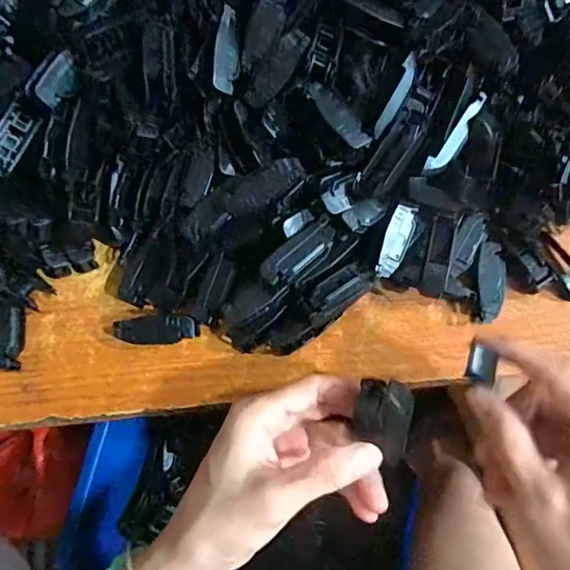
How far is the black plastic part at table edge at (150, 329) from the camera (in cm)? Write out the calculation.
Edge pixels: (112, 328), (199, 328)
Real size ≈ 5.4 cm
Size in the image = 199 - 112 = 87 px
Focal length ≈ 500 px
Distance = focal length * real size / size in the image = 500 * 5.4 / 87 = 31.0 cm
